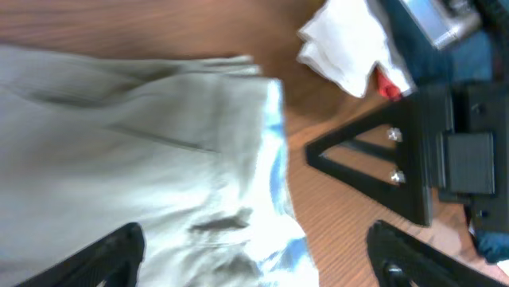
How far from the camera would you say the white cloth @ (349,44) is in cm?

roughly 33.0 cm

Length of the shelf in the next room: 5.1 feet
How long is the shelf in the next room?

5.1 feet

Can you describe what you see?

I see a pale, greyish folded cloth on a brown surface, with black gripper parts at the right and bottom and a crumpled white item near the top right.

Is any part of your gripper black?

Yes, the gripper parts in view are black.

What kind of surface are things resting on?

A brown, wood-like surface

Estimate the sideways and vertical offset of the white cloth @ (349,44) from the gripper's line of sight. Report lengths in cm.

12.0 cm right, 4.1 cm up

